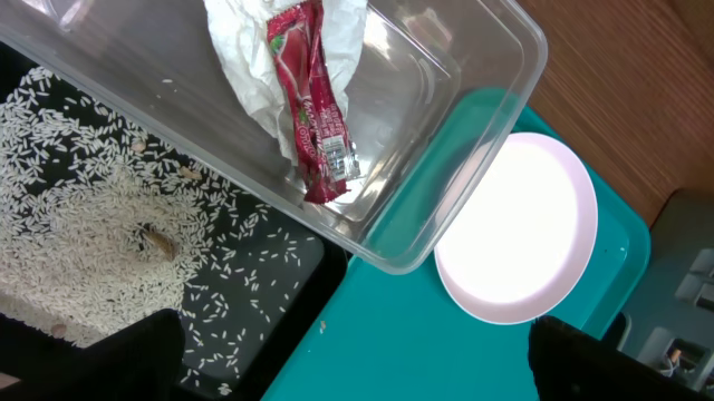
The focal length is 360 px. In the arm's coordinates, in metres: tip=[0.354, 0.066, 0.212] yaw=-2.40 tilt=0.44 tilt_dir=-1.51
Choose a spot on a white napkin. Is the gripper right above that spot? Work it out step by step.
White napkin: pixel (239, 17)
Going straight down, the gripper lands at: (282, 212)
Offset right in the image ≈ -0.030 m
Offset up in the image ≈ 0.137 m
Image right, in the arm's axes = (cos(yaw), sin(yaw)) = (cos(-2.40), sin(-2.40)) = (-0.737, -0.675)
Image up, in the arm's axes = (-sin(yaw), cos(yaw)) = (0.675, -0.737)
Move = offset right · image right + offset up · image up = -0.030 · (-0.737, -0.675) + 0.137 · (0.675, -0.737) = (0.115, -0.081) m
Target = tip + move = (0.354, 0.066) + (0.115, -0.081) = (0.469, -0.015) m
Distance to move = √(0.115² + (-0.081)²) = 0.141 m
Lined up (within 0.02 m)? 0.141 ≥ 0.02, so no
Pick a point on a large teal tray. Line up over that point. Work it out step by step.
Large teal tray: pixel (403, 349)
Going straight down, the gripper lands at: (282, 212)
Offset right in the image ≈ 0.112 m
Offset up in the image ≈ -0.137 m
Image right, in the arm's axes = (cos(yaw), sin(yaw)) = (cos(-2.40), sin(-2.40)) = (-0.737, -0.675)
Image up, in the arm's axes = (-sin(yaw), cos(yaw)) = (0.675, -0.737)
Move = offset right · image right + offset up · image up = 0.112 · (-0.737, -0.675) + (-0.137) · (0.675, -0.737) = (-0.175, 0.025) m
Target = tip + move = (0.354, 0.066) + (-0.175, 0.025) = (0.179, 0.091) m
Distance to move = √((-0.175)² + 0.025²) = 0.177 m
Lined up to begin with (within 0.02 m)? 0.177 ≥ 0.02, so no
